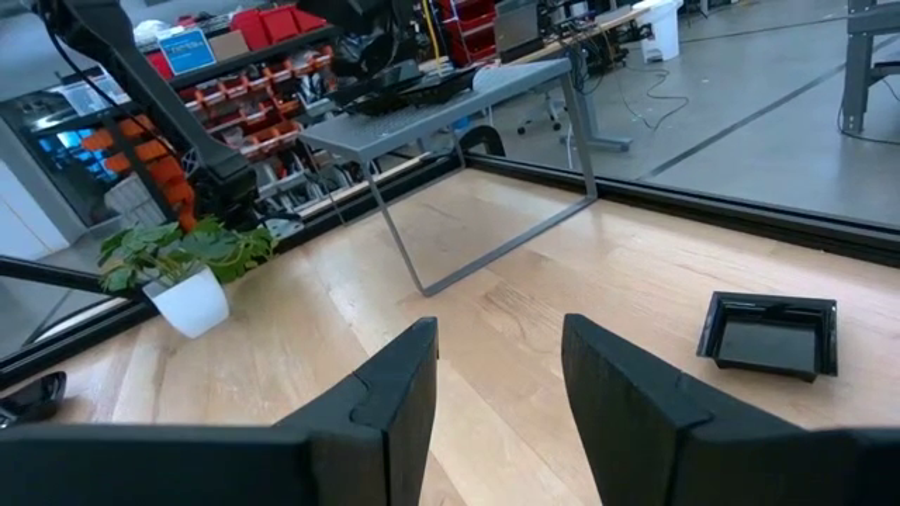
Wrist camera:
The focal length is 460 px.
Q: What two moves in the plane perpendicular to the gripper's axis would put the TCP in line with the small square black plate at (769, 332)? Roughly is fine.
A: The move is 7 inches right and 3 inches down.
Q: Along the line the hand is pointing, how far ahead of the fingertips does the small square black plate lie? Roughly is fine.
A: Approx. 5 inches.
